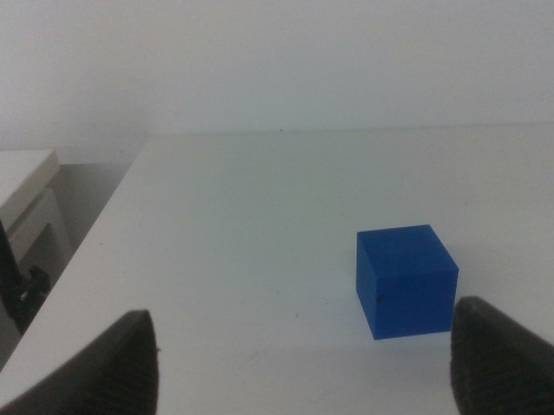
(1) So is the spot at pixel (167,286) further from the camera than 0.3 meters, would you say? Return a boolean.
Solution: true
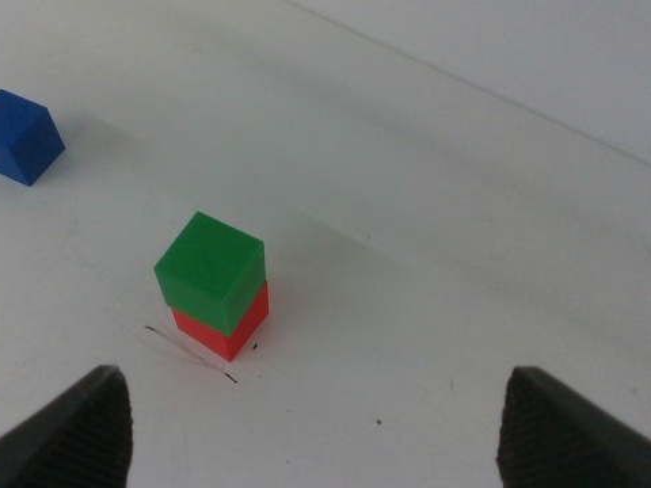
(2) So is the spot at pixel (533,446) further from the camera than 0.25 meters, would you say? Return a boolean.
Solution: false
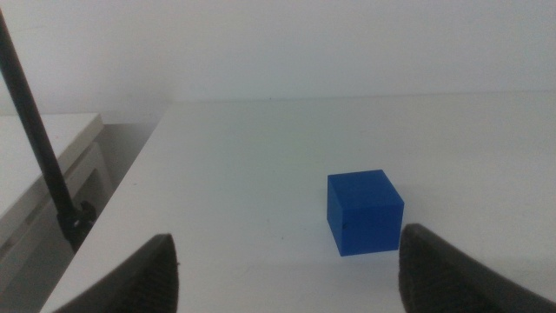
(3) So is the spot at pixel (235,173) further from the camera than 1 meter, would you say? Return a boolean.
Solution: false
